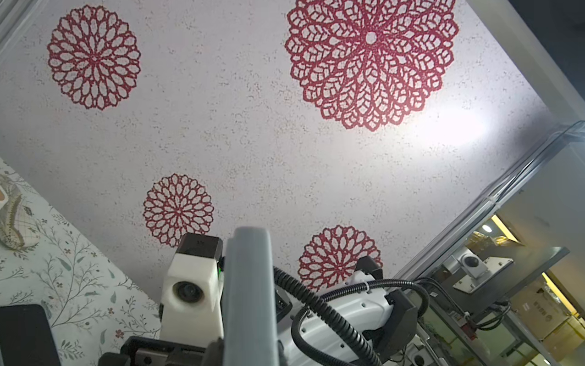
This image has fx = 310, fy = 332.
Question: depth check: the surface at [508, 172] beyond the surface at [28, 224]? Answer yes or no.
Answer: Yes

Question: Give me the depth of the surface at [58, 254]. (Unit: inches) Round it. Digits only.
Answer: 21

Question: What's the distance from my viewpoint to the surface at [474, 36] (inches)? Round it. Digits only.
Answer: 31

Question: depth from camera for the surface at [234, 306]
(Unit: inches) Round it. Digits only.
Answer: 3

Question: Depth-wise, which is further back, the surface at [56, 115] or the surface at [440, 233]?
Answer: surface at [440, 233]

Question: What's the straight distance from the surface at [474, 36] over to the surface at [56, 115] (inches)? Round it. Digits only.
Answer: 38

